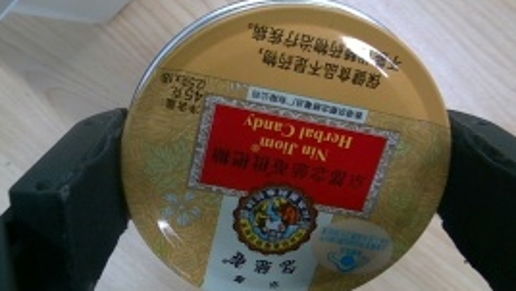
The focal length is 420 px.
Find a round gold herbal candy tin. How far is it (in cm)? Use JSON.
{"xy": [285, 189], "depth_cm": 7.7}
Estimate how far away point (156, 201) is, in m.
0.078
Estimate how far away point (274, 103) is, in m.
0.072
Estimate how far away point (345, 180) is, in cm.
7.7
